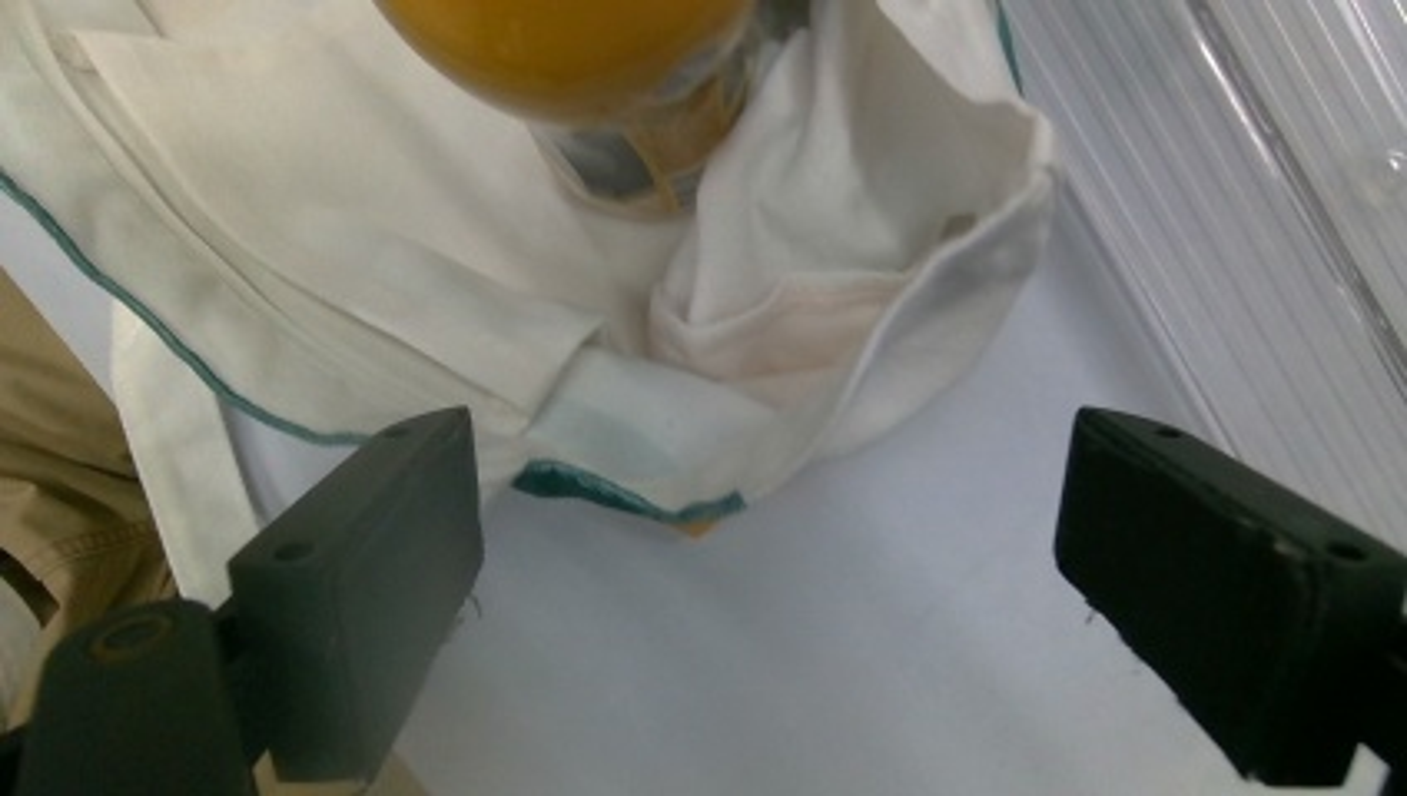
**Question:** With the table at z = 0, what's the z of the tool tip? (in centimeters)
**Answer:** 11 cm.

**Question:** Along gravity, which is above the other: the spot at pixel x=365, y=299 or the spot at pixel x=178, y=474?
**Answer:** The spot at pixel x=365, y=299.

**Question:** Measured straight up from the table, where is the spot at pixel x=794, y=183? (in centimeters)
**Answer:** 5 cm.

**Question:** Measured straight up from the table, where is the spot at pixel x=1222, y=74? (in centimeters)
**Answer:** 0 cm.

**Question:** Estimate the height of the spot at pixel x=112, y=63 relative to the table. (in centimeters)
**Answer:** 4 cm.

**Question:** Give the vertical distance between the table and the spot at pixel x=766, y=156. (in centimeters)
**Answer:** 5 cm.

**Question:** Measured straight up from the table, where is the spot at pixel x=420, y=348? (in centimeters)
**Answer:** 6 cm.

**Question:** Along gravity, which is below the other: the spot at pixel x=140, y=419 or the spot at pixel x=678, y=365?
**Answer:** The spot at pixel x=140, y=419.

